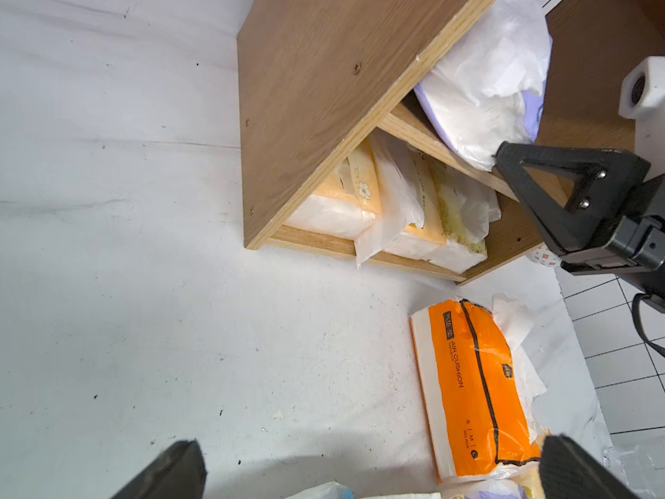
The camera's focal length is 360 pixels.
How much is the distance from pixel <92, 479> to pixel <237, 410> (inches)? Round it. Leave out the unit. 3
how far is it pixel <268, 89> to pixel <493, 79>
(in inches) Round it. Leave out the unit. 8
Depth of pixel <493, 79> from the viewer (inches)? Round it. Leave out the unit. 8
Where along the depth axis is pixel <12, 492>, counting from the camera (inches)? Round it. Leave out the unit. 7
